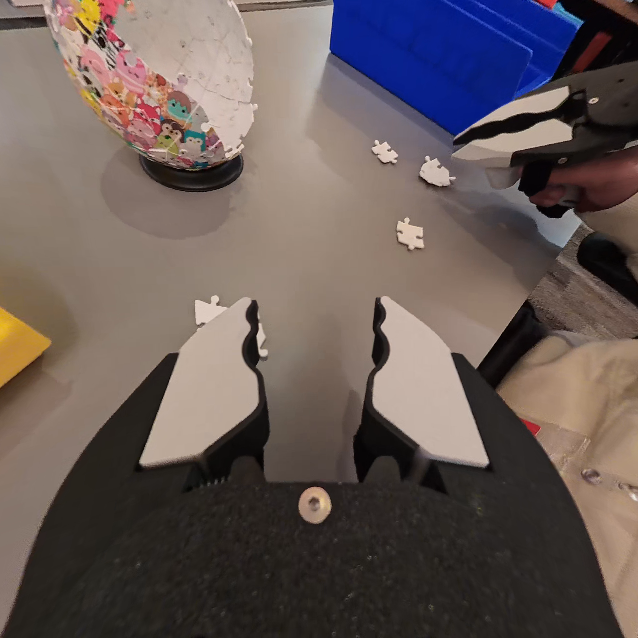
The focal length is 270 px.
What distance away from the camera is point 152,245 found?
0.208 metres

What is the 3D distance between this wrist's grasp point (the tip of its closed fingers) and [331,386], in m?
0.072

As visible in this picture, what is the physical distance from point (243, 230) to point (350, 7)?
38.1 centimetres

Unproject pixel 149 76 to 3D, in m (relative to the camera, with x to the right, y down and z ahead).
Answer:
(-0.098, -0.140, 0.154)

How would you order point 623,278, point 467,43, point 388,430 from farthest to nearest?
point 467,43, point 623,278, point 388,430

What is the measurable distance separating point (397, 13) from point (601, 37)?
1.576 meters

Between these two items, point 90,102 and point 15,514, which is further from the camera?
point 90,102

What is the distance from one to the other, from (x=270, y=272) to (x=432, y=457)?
18.4cm

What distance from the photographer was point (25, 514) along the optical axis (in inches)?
5.10

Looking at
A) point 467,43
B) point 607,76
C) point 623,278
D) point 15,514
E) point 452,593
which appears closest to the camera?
point 452,593

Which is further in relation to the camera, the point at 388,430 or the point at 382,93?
the point at 382,93

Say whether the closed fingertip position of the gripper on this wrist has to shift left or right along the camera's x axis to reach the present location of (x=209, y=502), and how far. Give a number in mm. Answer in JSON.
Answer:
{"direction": "left", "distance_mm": 19}

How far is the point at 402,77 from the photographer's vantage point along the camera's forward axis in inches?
14.70

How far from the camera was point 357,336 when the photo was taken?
208 millimetres

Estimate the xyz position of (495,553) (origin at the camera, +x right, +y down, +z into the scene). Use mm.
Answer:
(28, 38, 43)

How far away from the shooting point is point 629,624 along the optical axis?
0.139m

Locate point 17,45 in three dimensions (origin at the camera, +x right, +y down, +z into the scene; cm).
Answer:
(-31.5, -28.6, 27.9)

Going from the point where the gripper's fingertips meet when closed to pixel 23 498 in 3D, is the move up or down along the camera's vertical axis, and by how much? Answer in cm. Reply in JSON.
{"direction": "down", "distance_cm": 9.8}

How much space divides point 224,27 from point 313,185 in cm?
12.9

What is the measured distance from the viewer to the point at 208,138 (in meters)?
0.190

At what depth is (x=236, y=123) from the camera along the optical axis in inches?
9.27

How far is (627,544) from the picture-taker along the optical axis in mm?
157

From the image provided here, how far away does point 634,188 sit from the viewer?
9.12 inches

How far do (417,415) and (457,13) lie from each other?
44.6 cm

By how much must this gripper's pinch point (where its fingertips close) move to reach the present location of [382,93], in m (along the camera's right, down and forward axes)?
(0.095, -0.319, 0.247)

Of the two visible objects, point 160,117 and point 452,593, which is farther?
point 160,117
